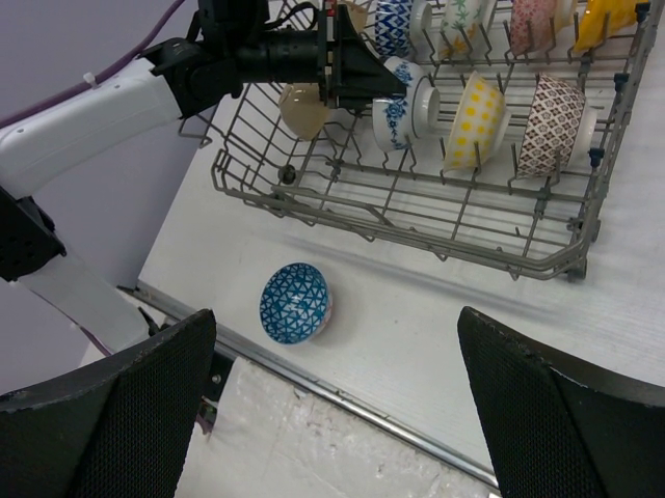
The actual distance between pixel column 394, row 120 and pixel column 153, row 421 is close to 42.7 cm.
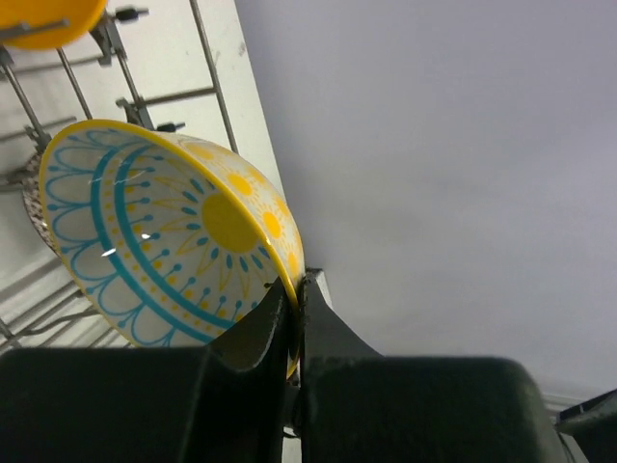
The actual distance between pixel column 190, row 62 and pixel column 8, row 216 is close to 28.2 cm.
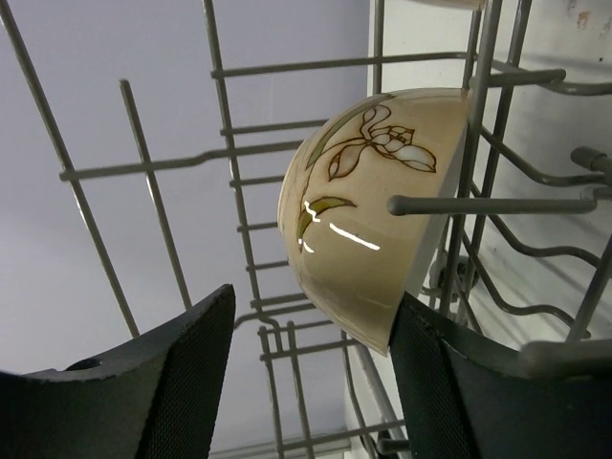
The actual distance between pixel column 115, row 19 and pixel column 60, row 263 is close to 34.3 cm.
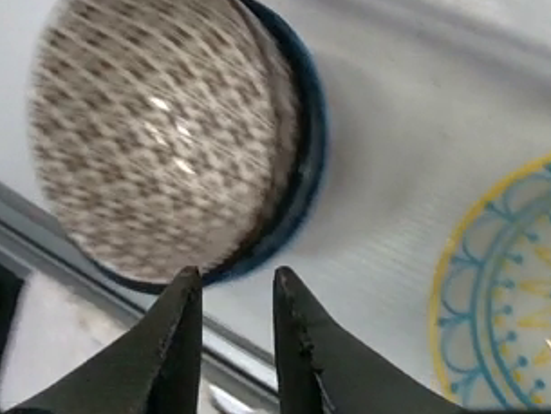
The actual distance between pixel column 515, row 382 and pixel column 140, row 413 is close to 21.6 cm.
